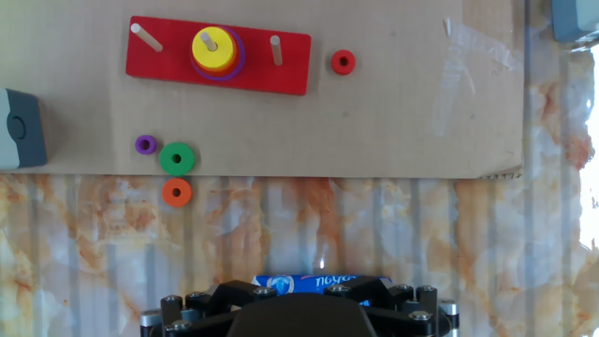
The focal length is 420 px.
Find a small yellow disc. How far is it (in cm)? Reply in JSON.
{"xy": [215, 60], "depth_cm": 38.6}
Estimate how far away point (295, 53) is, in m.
0.42
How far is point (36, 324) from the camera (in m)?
0.44
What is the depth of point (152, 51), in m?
0.41
